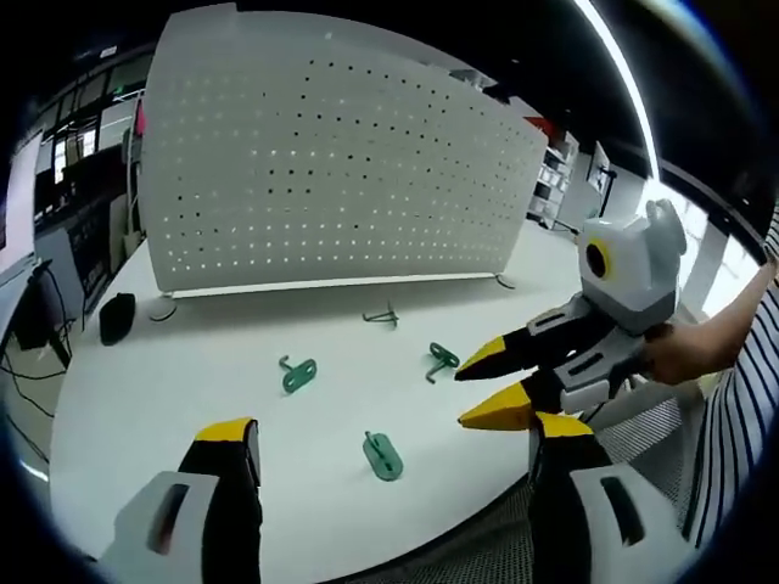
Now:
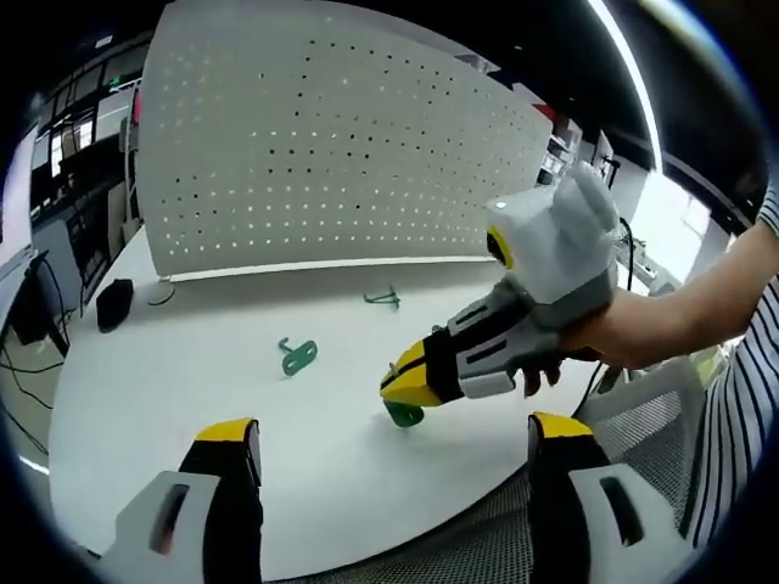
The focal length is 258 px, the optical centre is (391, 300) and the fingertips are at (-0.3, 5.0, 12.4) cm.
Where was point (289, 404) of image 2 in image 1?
[289, 421]
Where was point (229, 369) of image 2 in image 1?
[230, 385]
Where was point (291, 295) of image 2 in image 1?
[291, 313]
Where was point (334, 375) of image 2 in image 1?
[333, 393]
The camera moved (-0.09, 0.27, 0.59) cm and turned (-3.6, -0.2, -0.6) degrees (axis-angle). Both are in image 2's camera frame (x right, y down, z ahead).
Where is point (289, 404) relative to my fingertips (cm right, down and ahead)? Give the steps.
Match in image 1: (289, 421)
Lens distortion: too large to triangulate
Depth by eye ≈ 20.9 cm
Right of the camera ≈ -9.4 cm
Down from the camera ≈ 9.5 cm
Offset = (right, down, depth) - fingertips = (-9.4, 9.5, 20.9) - (-0.3, 5.0, 12.4) = (-9.1, 4.5, 8.5) cm
Would closing now pinch that exact spot? no
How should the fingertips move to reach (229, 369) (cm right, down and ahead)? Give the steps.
Match in image 1: (230, 385)
Lens distortion: too large to triangulate
Depth by eye ≈ 21.8 cm
Right of the camera ≈ -16.5 cm
Down from the camera ≈ 7.0 cm
Offset = (right, down, depth) - fingertips = (-16.5, 7.0, 21.8) - (-0.3, 5.0, 12.4) = (-16.2, 2.0, 9.4) cm
Would closing now pinch that exact spot? no
